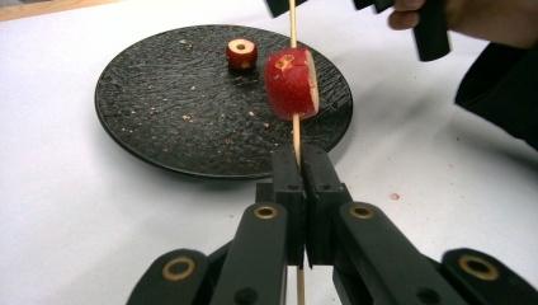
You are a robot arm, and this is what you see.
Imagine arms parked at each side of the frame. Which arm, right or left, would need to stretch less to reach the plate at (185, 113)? left
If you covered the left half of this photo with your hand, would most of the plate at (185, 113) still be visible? no
